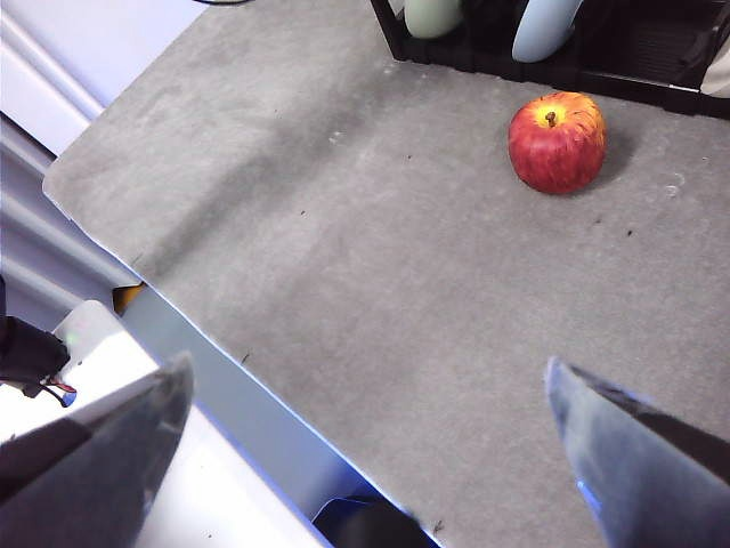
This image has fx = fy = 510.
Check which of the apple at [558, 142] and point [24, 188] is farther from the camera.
Point [24, 188].
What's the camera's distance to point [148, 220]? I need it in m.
0.608 m.
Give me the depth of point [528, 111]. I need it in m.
0.393 m.
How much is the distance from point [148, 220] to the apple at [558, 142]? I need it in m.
0.464 m.
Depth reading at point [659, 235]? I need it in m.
0.372 m.
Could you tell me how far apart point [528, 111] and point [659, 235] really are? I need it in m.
0.132 m.
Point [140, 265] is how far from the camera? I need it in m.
0.571 m.
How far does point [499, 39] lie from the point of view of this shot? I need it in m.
0.514 m.
